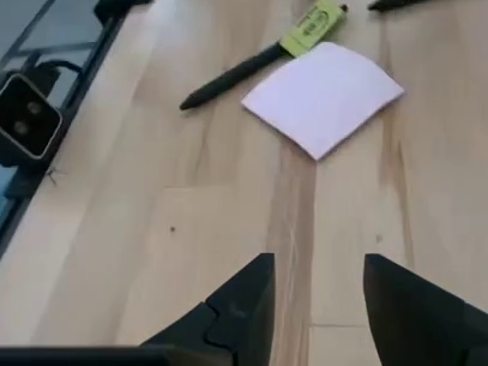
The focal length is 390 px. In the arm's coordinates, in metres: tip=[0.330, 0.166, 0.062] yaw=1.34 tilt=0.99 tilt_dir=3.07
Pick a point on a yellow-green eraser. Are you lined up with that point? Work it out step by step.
Yellow-green eraser: at (325, 13)
Spot straight below the gripper: (343, 337)
Gap right in the image ≈ 0.008 m, after correcting for the viewing angle (in raw pixels, the point is left of the landing spot)
Gap up in the image ≈ 0.220 m
Image right, in the arm's axes = (cos(yaw), sin(yaw)) = (cos(1.34), sin(1.34)) = (0.229, 0.973)
Image up, in the arm's axes = (-sin(yaw), cos(yaw)) = (-0.973, 0.229)
Move = gap right * image right + gap up * image up = 0.008 * (0.229, 0.973) + 0.220 * (-0.973, 0.229) = (-0.212, 0.058) m
New position = tip + move = (0.330, 0.166) + (-0.212, 0.058) = (0.118, 0.224) m
Length of the move = sqrt((-0.212)^2 + 0.058^2) = 0.220 m
Lined up (within 0.02 m)? 0.220 >= 0.02, so no
